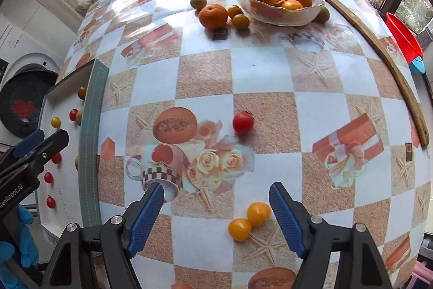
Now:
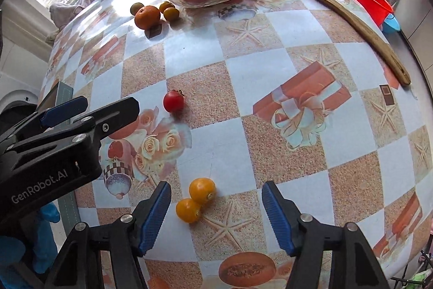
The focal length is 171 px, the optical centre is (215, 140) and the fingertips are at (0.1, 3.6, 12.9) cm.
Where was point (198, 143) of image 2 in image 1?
[260, 169]
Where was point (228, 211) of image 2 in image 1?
[273, 232]
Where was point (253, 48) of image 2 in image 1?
[320, 87]
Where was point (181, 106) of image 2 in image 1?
[249, 129]
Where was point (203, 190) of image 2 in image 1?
[262, 215]
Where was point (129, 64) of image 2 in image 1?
[187, 62]
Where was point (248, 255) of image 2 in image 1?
[278, 270]
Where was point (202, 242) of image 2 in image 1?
[242, 256]
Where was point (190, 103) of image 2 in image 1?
[257, 127]
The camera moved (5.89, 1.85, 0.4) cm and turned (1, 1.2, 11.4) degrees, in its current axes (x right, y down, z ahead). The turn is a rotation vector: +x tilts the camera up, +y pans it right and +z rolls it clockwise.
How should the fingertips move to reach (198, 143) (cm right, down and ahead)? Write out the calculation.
Same point in image 1: (260, 169)
Lens distortion: small
Without the rotation = (260, 169) rotated by (-1, -1.2, -11.4) degrees = (261, 163)
Disparity in x = 261 - 198 = 63 px
Pixels from centre = 261 - 215 = 46 px
Depth = (focal length · move right - pixels from centre · move ahead) / disparity = (171 · 5.89 - 46 · 0.4) / 63 = (1007.19 - 18.4) / 63 = 988.79 / 63 = 15.7 cm
Right of the camera = (x - centre x) · depth / focal length = (198 - 215) · 15.7 / 171 = -1.6 cm
Down from the camera = (y - centre y) · depth / focal length = (143 - 140) · 15.7 / 171 = 0.3 cm
Offset = (right, down, depth) - fingertips = (-1.6, 0.3, 15.7) - (0.1, 3.6, 12.9) = (-1.7, -3.3, 2.8) cm
Would the fingertips close on that exact spot? no
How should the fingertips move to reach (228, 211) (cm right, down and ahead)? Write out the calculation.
Same point in image 1: (273, 232)
Lens distortion: too large to triangulate
Depth ≈ 13.8 cm
Right of the camera ≈ 1.1 cm
Down from the camera ≈ 6.1 cm
Offset = (right, down, depth) - fingertips = (1.1, 6.1, 13.8) - (0.1, 3.6, 12.9) = (1.0, 2.5, 0.9) cm
Would the fingertips close on that exact spot? no
